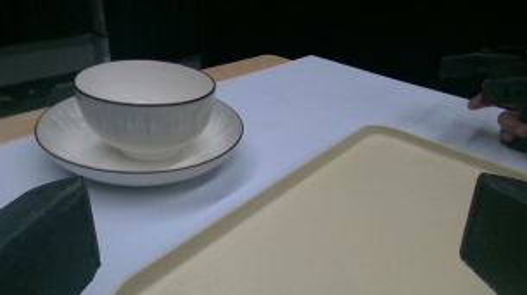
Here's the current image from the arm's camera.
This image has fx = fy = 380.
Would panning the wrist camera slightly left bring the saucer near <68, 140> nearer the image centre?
yes
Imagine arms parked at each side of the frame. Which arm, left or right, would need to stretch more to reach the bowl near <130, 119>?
right
